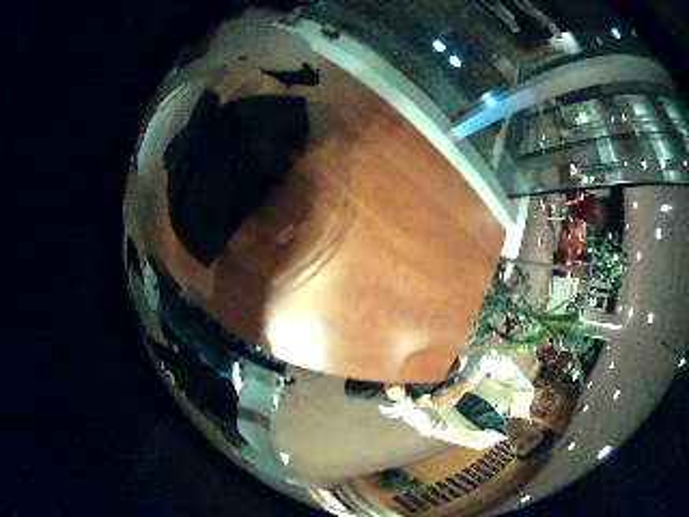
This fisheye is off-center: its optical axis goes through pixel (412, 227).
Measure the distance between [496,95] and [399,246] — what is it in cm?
71.5

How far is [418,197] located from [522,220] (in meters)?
1.217

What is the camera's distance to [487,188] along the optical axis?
94.4 cm

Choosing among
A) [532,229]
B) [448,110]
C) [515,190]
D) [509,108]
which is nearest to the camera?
[509,108]

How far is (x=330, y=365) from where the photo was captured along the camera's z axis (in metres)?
0.258

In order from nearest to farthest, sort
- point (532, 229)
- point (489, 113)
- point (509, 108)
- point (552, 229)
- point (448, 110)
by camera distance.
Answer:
point (509, 108) < point (489, 113) < point (448, 110) < point (532, 229) < point (552, 229)

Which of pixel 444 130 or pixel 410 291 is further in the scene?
pixel 444 130

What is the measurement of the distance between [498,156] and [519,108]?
387 mm

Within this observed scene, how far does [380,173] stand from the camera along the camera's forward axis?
32.9 centimetres

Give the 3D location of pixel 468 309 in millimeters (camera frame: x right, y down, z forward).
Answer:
(177, 261, 470)

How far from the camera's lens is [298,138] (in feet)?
0.762

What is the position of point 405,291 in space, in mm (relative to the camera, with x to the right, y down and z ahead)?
(-17, 148, 358)

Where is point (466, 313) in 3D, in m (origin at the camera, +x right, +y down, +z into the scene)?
(0.169, 0.273, 0.465)

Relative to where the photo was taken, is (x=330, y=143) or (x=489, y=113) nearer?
(x=330, y=143)

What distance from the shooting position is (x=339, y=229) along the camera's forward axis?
0.946 feet

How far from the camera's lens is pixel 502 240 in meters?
0.570

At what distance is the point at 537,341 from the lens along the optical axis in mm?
364

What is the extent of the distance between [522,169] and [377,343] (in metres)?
1.155

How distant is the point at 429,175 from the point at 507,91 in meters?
0.523

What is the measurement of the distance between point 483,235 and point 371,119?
463mm

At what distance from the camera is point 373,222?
12.70 inches

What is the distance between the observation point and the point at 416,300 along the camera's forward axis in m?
0.373

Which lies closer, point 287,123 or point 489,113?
point 287,123
